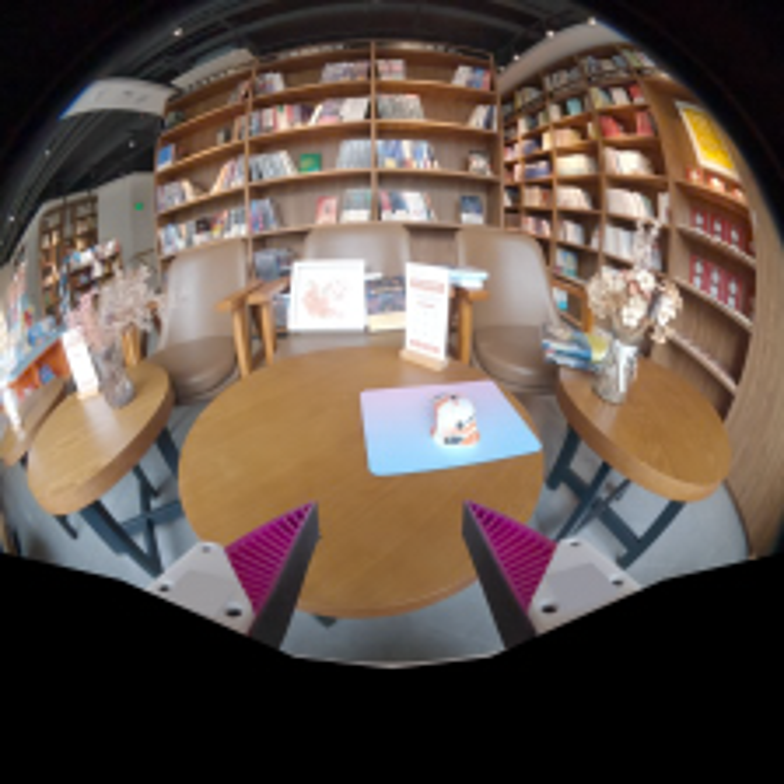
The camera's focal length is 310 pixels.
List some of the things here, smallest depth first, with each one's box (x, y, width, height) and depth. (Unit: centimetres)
round wooden side table: [182, 346, 360, 270], 45.7 cm
glass vase: [592, 332, 52, 74], 49.4 cm
white sign stand: [399, 262, 53, 109], 58.3 cm
book: [542, 322, 67, 42], 68.3 cm
brown leather chair: [147, 238, 101, 168], 101.7 cm
white framed picture: [287, 259, 81, 73], 109.4 cm
book: [364, 276, 42, 56], 109.6 cm
brown leather chair: [301, 224, 109, 52], 112.6 cm
brown leather chair: [455, 228, 105, 164], 116.0 cm
book: [469, 150, 21, 25], 158.9 cm
book: [298, 154, 24, 18], 162.6 cm
book: [458, 196, 28, 28], 181.4 cm
book: [315, 196, 25, 28], 186.2 cm

